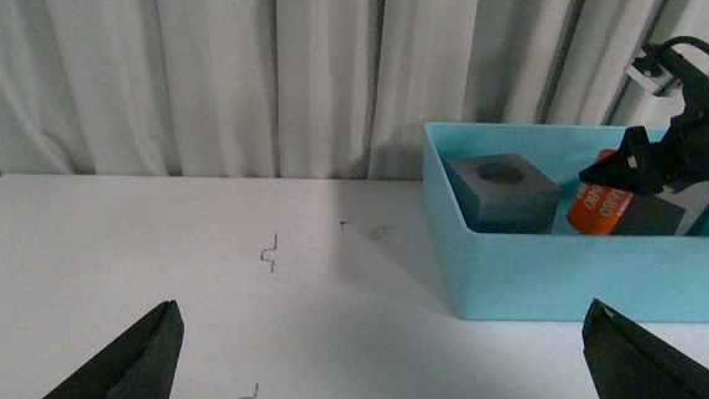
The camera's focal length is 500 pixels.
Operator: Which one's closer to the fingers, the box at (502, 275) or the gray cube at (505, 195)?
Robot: the box
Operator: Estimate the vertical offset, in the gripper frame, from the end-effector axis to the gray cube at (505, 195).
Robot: down by 6.6 inches
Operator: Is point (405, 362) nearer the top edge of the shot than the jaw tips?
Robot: no
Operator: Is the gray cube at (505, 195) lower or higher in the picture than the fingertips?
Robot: higher
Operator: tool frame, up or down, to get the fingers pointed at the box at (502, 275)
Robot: down
